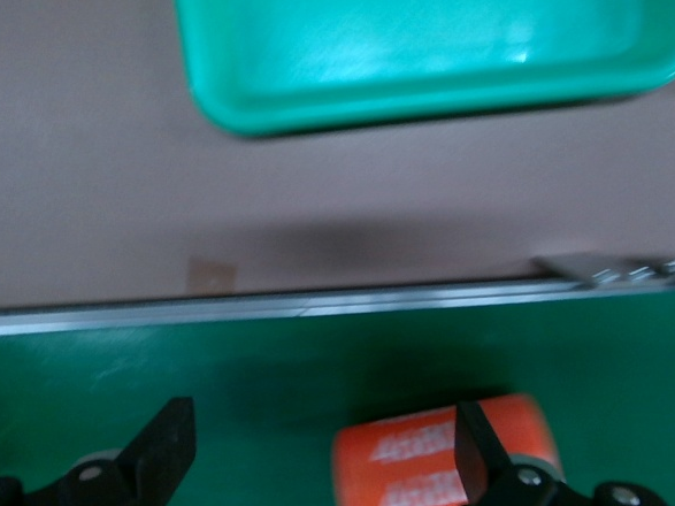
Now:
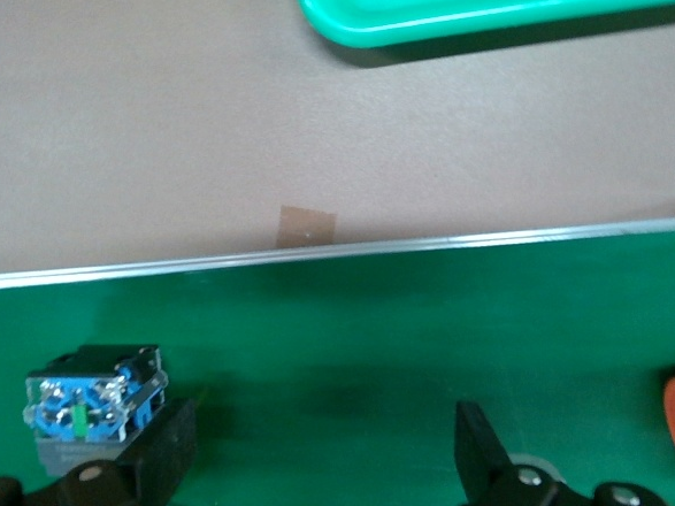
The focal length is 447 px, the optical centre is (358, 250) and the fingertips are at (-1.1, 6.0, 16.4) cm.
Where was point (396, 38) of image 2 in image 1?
[275, 126]
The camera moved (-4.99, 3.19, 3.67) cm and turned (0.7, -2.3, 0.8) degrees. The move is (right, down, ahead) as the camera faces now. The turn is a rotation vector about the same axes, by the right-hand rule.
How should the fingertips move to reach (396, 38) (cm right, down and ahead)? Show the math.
Match in image 1: (275, 126)
Lens distortion: small
With the camera's turn undone = (275, 126) rotated by (-0.7, 2.3, -0.8) degrees = (292, 134)
Shift in x = 292 − 396 = -104 px
Pixels from centre = 292 − 358 = -66 px
Depth = (focal length × move right − pixels from centre × move ahead) / shift = (447 × (-4.99) − (-66) × 3.67) / (-104) = (-2230.53 − (-242.22)) / (-104) = -1988.31 / (-104) = 19.1 cm
Right of the camera = (x − centre x) × depth / focal length = (396 − 358) × 19.1 / 447 = 1.6 cm
Down from the camera = (y − centre y) × depth / focal length = (38 − 250) × 19.1 / 447 = -9.1 cm
From the fingertips = (right, down, depth) − fingertips = (1.6, -9.1, 19.1) − (-1.1, 6.0, 16.4) = (2.7, -15.1, 2.7) cm
Between the fingers? no
